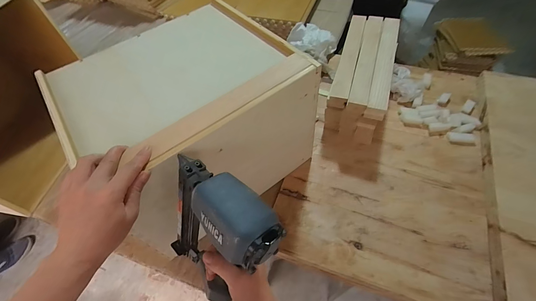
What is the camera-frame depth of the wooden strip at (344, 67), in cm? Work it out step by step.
Edges: (358, 16), (335, 108)
Actual size across the view: about 24.9 cm
Apparent size = sqrt((358 - 335)^2 + (108 - 16)^2) = 95 px
Focal length: about 260 px
Depth = focal length * actual size / apparent size = 260 * 24.9 / 95 = 68.1 cm
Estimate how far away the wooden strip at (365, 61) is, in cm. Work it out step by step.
Edges: (377, 17), (357, 104)
Actual size across the view: about 22.7 cm
Apparent size = sqrt((377 - 357)^2 + (104 - 17)^2) = 89 px
Depth = focal length * actual size / apparent size = 260 * 22.7 / 89 = 66.3 cm
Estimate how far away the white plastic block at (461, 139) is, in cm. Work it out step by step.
Edges: (446, 137), (476, 139)
Actual size across the view: about 7.3 cm
Apparent size = sqrt((476 - 446)^2 + (139 - 137)^2) = 30 px
Depth = focal length * actual size / apparent size = 260 * 7.3 / 30 = 63.3 cm
